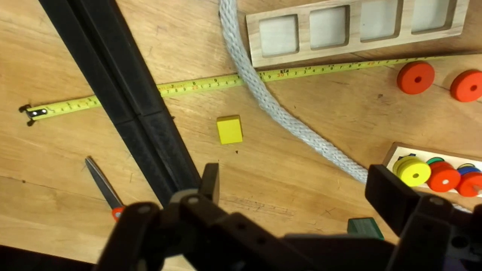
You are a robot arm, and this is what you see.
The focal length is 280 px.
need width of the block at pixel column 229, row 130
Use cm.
Probably around 3.0 cm.
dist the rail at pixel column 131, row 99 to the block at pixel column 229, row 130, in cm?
The distance is about 11.8 cm.
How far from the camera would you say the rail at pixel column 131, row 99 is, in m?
Its depth is about 0.315 m.
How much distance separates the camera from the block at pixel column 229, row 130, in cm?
About 33.5 cm.
